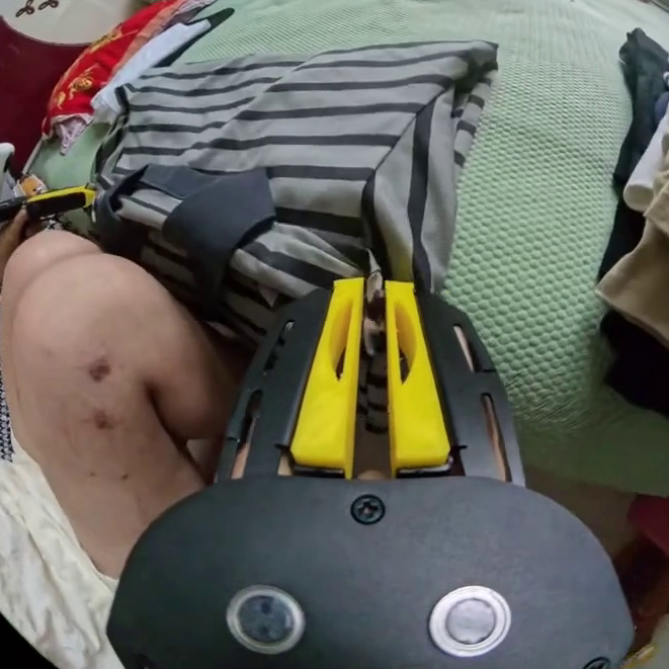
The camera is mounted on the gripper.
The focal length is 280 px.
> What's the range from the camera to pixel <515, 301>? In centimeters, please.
14.8 cm, roughly.
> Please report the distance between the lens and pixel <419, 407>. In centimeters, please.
7.1 cm.
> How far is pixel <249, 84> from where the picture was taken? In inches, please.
Roughly 9.1 in from the viewpoint.
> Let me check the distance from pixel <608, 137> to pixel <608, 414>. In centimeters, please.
Roughly 23.3 cm in a straight line.
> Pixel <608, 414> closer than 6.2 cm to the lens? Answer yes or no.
no
